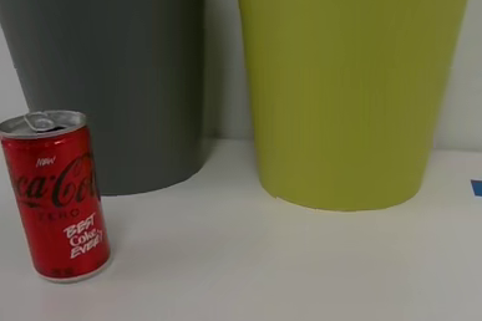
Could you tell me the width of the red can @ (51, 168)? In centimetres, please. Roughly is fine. That'd be about 5 cm.
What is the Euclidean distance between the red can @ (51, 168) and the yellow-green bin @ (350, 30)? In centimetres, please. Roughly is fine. Close to 22 cm.
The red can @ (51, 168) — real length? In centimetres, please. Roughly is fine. Looks like 11 cm.
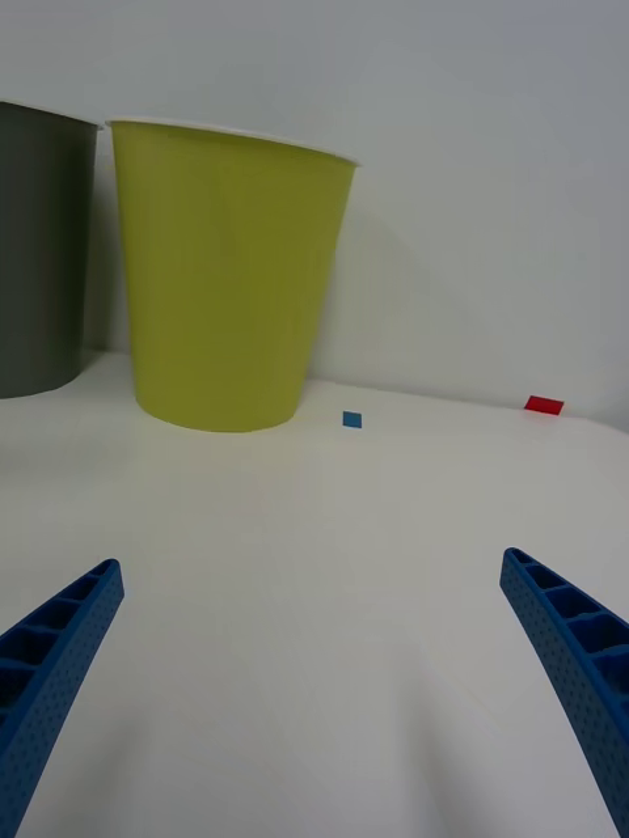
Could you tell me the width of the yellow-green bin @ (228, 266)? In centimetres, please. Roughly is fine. That'd be about 17 cm.
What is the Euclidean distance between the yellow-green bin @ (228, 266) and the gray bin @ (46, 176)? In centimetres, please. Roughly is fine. Close to 16 cm.
